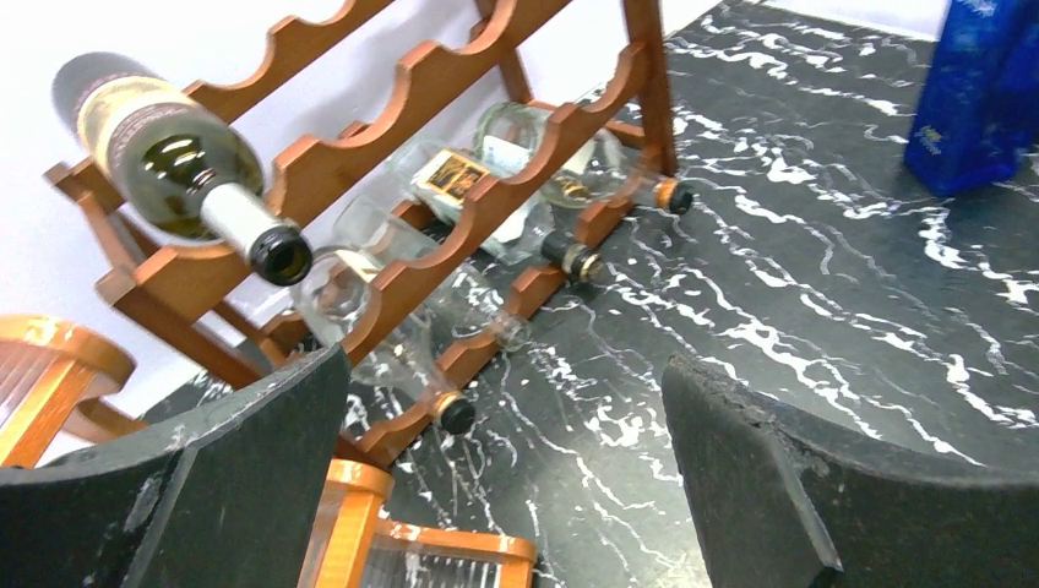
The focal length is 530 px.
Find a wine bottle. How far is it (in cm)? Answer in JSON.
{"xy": [174, 158], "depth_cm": 29.3}
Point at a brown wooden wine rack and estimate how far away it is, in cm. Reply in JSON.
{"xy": [163, 290], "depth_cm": 27.0}
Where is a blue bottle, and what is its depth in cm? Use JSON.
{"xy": [975, 123], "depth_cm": 39.5}
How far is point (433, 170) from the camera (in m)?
0.559
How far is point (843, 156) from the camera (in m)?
0.500
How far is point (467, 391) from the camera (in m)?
0.479
